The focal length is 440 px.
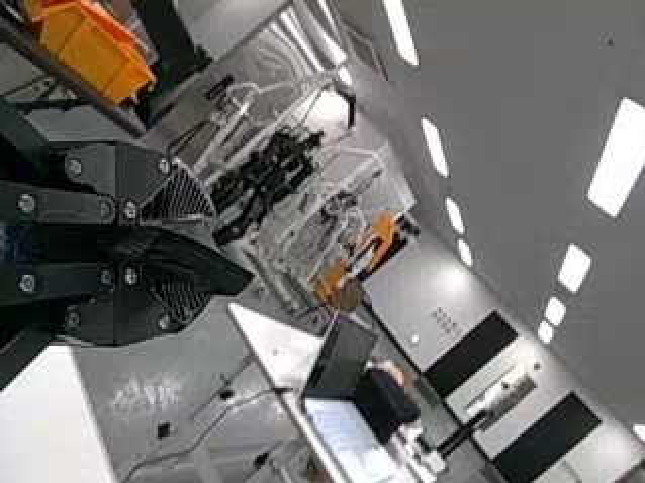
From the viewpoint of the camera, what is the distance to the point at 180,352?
7.817 ft

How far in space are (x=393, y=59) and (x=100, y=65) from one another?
4.268 m

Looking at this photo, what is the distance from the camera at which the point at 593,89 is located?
101.33 inches

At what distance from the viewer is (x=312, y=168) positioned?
3.475 meters

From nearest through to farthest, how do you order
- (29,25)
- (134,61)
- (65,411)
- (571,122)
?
1. (65,411)
2. (29,25)
3. (134,61)
4. (571,122)

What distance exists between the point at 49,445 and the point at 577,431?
9.042 meters

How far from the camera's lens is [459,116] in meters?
4.567

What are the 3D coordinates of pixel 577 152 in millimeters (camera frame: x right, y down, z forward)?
(1937, -677, 3186)

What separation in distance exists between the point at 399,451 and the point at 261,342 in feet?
1.953

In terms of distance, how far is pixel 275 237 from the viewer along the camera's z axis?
545.4 centimetres

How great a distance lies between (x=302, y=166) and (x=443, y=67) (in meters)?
1.847

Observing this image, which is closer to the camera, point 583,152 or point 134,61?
point 134,61

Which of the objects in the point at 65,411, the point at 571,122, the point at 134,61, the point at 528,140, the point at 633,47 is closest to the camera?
the point at 65,411

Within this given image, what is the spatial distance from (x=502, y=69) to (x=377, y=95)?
3324 mm

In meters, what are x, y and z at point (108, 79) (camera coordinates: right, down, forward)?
(-0.687, -0.522, 1.459)

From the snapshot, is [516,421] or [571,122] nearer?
[571,122]

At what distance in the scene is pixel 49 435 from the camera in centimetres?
39.1

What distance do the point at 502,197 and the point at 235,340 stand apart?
11.928 feet

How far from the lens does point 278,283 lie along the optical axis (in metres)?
4.767

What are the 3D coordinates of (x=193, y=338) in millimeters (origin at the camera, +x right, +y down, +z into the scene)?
(-743, 563, 2601)

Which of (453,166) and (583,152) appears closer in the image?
(583,152)

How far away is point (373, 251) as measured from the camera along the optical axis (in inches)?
259.95

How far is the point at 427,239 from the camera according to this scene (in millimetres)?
8239
